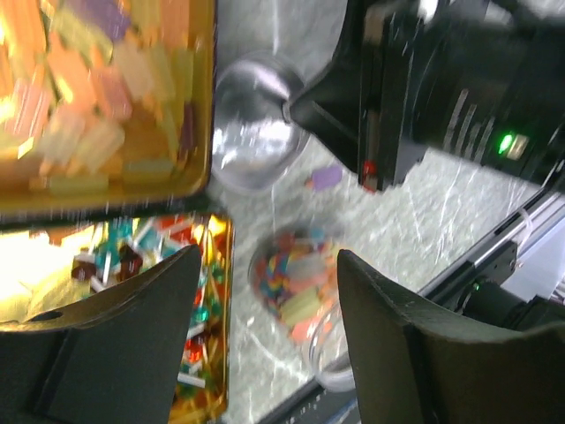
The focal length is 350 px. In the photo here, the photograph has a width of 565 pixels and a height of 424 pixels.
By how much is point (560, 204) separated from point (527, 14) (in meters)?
0.548

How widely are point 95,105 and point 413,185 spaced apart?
28.6cm

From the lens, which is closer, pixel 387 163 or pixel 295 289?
pixel 387 163

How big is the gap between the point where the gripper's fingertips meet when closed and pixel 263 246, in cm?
13.3

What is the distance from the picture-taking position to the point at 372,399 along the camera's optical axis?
3.57 inches

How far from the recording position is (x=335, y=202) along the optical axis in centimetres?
30.3

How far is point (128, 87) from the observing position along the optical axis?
17.9 centimetres

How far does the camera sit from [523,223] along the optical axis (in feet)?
1.652

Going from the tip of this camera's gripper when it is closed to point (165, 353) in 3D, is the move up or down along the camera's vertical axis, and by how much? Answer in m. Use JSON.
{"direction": "down", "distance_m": 0.026}

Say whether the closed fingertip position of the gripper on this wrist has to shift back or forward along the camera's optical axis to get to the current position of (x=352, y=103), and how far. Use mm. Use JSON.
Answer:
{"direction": "forward", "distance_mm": 36}

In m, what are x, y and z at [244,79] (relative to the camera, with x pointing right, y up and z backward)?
(-0.024, 0.087, -0.223)

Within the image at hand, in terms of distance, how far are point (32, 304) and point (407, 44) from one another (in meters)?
0.239

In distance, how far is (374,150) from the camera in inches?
6.47

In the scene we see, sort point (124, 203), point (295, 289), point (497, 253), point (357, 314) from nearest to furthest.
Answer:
1. point (357, 314)
2. point (124, 203)
3. point (295, 289)
4. point (497, 253)

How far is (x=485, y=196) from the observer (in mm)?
425

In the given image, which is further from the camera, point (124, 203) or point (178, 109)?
point (178, 109)

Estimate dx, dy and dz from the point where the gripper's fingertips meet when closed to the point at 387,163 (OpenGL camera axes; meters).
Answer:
(0.055, 0.041, -0.012)

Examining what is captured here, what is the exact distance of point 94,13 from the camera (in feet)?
0.533

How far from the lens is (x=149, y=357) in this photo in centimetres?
9.4

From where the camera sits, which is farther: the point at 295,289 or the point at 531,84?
the point at 295,289

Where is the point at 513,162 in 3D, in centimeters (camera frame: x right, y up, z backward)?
(8.9, 2.0, -13.1)

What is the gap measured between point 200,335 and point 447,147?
0.214 metres

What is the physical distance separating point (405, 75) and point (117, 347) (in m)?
0.125

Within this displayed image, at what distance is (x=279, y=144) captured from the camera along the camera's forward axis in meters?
0.254

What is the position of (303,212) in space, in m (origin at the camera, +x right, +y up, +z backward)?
(0.018, 0.001, -0.289)

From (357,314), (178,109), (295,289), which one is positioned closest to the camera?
(357,314)

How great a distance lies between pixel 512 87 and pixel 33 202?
0.201 m
